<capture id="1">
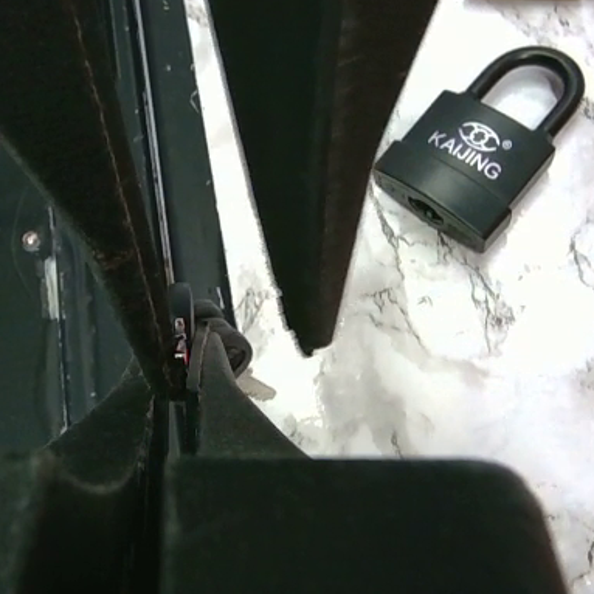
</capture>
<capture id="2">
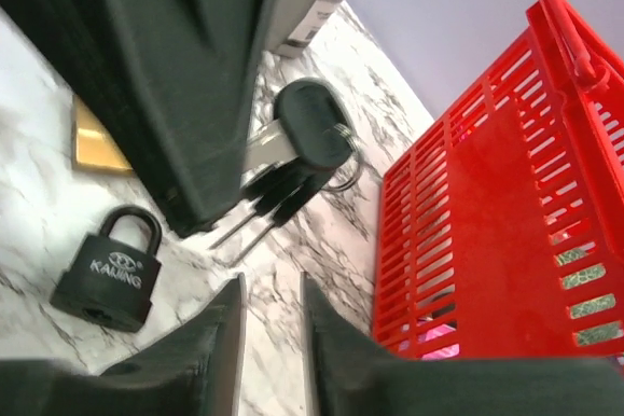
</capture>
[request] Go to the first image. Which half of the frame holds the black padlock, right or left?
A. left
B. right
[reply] B.
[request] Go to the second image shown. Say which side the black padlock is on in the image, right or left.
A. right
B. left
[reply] B.
